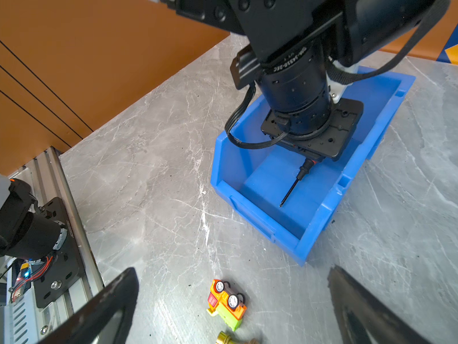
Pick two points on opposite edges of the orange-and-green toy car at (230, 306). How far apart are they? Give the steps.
Actual size ≈ 4.4 cm
Opposite edges: (210, 292), (243, 315)
Apparent size = √((243 - 210)² + (315 - 292)²) = 40 px
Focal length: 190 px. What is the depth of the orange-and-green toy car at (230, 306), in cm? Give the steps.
Depth = focal length · actual size / apparent size = 190 · 4.4 / 40 = 20.9 cm
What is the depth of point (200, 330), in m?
0.233
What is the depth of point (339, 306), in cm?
8.6
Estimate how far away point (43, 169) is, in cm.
49.1
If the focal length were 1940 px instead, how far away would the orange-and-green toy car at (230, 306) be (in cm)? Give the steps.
Depth = focal length · actual size / apparent size = 1940 · 4.4 / 40 = 213.4 cm
